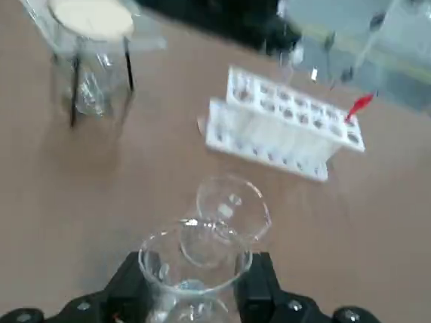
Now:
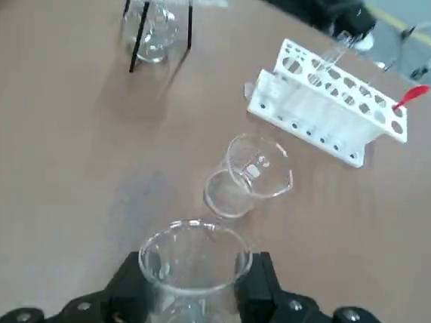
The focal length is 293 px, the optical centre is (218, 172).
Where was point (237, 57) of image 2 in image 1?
[183, 92]
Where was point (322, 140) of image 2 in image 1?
[285, 162]
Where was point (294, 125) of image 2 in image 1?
[254, 152]
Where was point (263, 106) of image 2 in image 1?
[219, 139]
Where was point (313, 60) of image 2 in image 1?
[261, 86]
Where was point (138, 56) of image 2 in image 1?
[78, 110]
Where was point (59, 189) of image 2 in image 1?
[6, 281]
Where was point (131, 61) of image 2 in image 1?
[71, 116]
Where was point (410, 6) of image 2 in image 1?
[326, 18]
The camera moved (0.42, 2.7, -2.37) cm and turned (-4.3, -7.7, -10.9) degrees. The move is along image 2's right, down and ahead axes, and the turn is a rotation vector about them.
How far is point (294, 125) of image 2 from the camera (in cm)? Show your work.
In image 1: (254, 152)
Lens distortion: small
With the camera's turn undone = (254, 152) rotated by (4.3, 7.7, 10.9) degrees = (300, 140)
Parallax in y = 140 − 125 = 15 px
Pixels from centre = 140 − 172 = -32 px
Depth = (focal length × move down − pixels from centre × move ahead) / parallax = (293 × 2.7 − (-32) × (-2.37)) / 15 = (791.1 − 75.84) / 15 = 715.26 / 15 = 47.7 cm
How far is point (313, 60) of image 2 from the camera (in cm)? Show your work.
In image 1: (261, 86)
Lens distortion: small
With the camera's turn undone = (261, 86) rotated by (4.3, 7.7, 10.9) degrees = (323, 73)
Parallax in y = 73 − 60 = 13 px
Pixels from centre = 73 − 172 = -99 px
Depth = (focal length × move down − pixels from centre × move ahead) / parallax = (293 × 2.7 − (-99) × (-2.37)) / 13 = (791.1 − 234.63) / 13 = 556.47 / 13 = 42.8 cm
